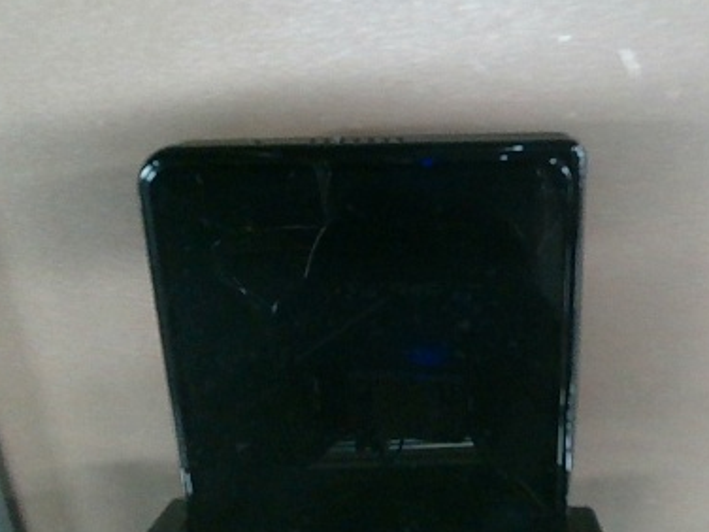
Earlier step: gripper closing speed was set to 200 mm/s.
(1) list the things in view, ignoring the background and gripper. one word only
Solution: Panel
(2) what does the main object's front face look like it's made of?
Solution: Shiny plastic or glass
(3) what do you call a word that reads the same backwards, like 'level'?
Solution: It's called a palindrome.
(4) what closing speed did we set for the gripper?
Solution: The gripper closing speed was set to 200 mm/s.
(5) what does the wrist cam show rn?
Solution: A glossy black panel with rounded corners and a few light marks and reflections on it, in front of a plain beige surface.
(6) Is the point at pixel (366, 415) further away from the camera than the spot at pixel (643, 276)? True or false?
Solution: false
